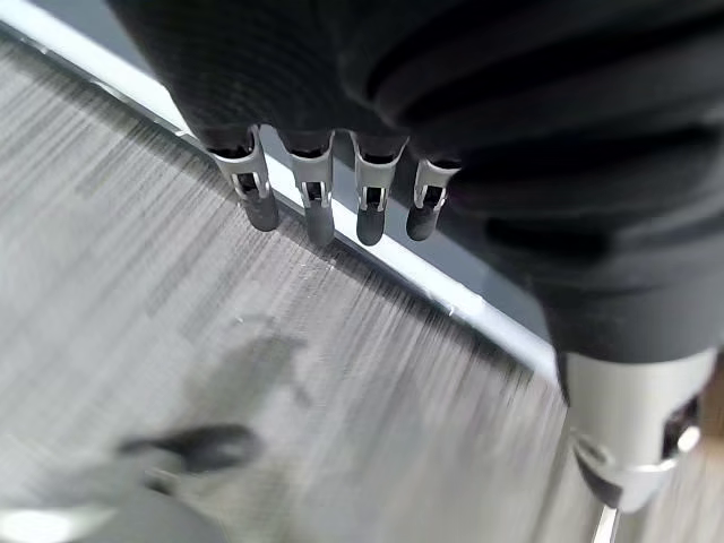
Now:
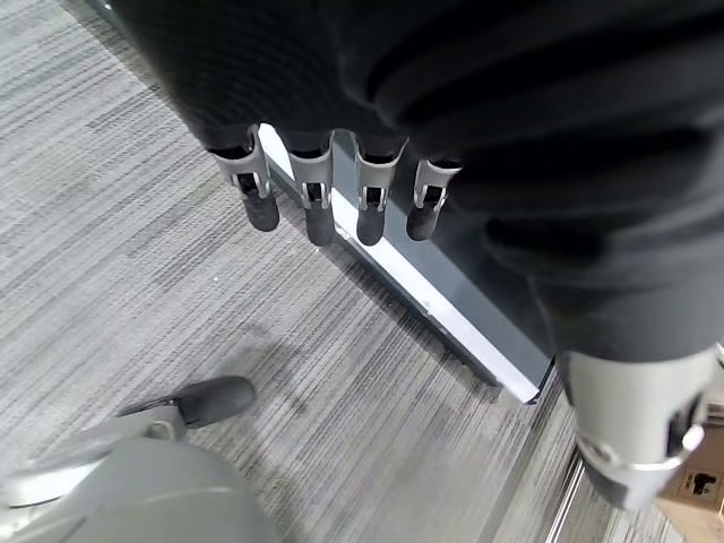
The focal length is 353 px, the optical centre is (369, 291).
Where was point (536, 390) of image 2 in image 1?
hidden
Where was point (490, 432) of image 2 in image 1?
[530, 416]
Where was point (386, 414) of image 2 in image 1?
[426, 415]
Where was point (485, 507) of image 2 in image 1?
[537, 489]
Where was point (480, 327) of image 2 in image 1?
[510, 316]
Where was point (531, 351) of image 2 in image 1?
hidden
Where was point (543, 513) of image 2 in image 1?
hidden
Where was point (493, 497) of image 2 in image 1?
[543, 478]
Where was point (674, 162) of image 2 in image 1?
on the gripper
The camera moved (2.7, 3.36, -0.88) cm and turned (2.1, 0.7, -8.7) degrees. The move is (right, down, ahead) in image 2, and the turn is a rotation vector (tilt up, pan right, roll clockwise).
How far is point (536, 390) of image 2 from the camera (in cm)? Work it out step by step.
Same point in image 1: hidden, so can't triangulate
Depth ≈ 56.2 cm
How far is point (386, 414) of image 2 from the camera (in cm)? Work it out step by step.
Same point in image 1: (426, 415)
Lens distortion: small
Without the rotation = (426, 415) rotated by (-2.1, -0.7, 8.7) degrees = (402, 436)
Parallax in y = 436 - 414 = 22 px
Pixels from centre = 436 - 291 = 145 px
Depth = (focal length · move down - pixels from centre · move ahead) / parallax = (353 · 3.36 - 145 · (-0.88)) / 22 = (1186.08 - (-127.6)) / 22 = 1313.68 / 22 = 59.7 cm
